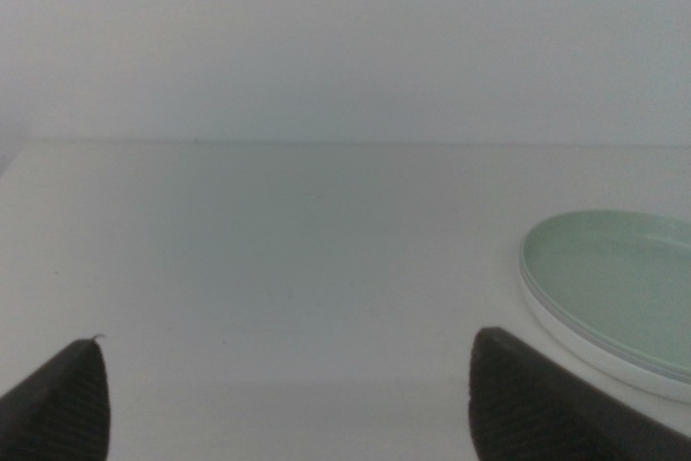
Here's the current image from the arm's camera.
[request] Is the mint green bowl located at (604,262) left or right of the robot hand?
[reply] right
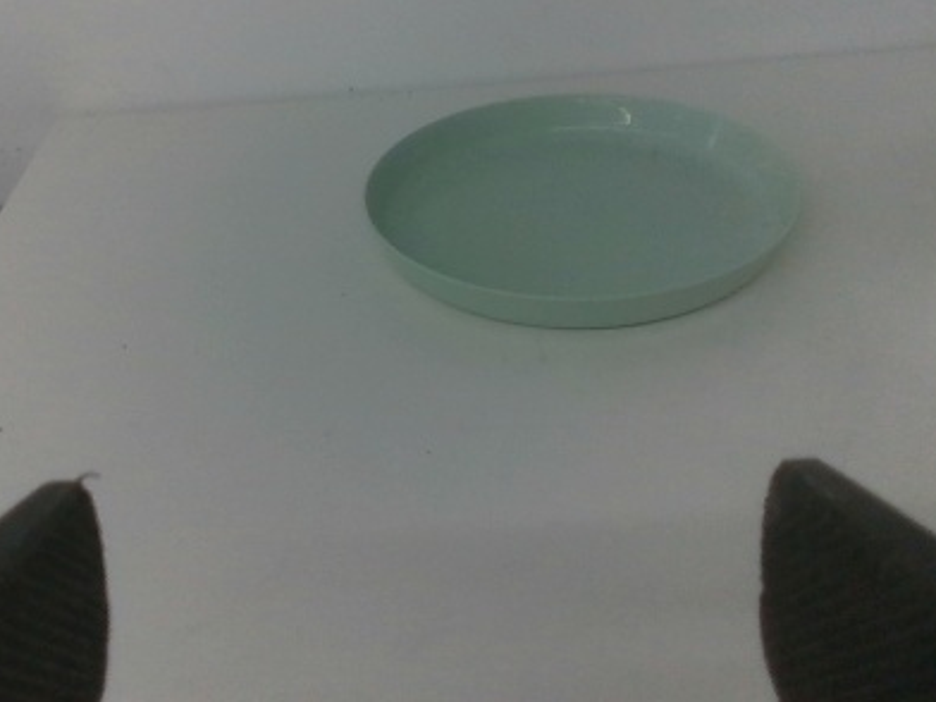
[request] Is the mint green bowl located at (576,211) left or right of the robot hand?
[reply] right
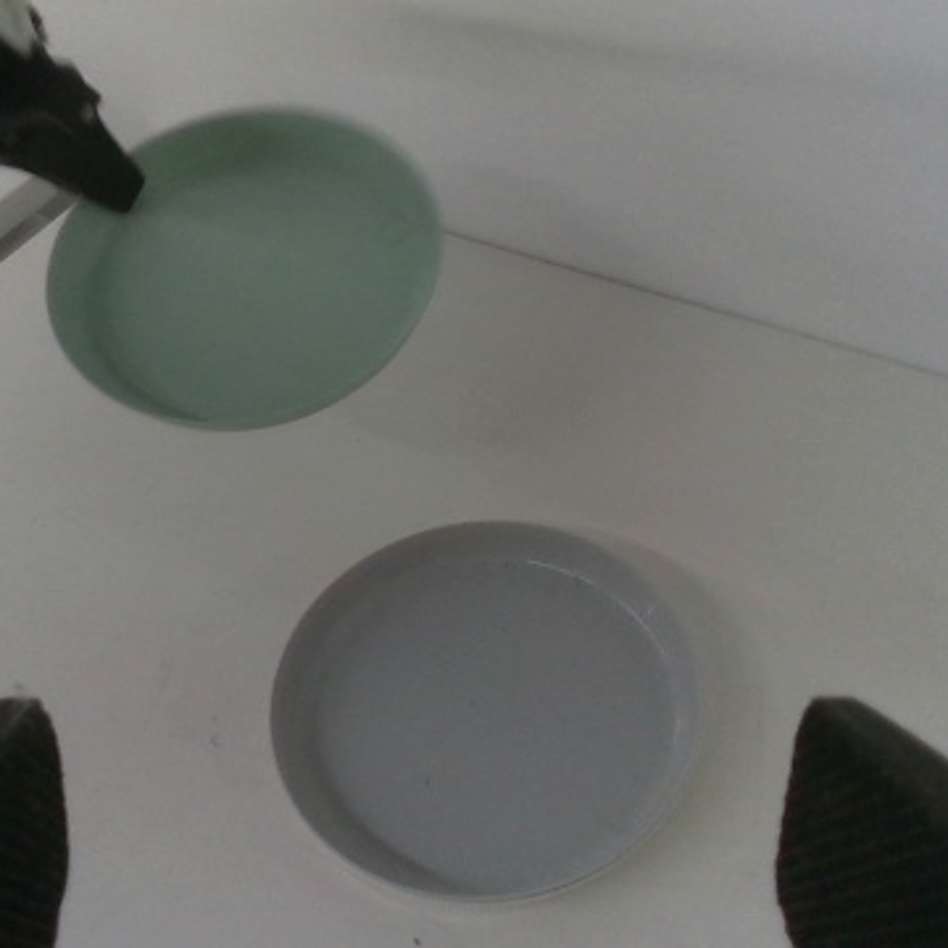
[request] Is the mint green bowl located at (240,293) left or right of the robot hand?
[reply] left
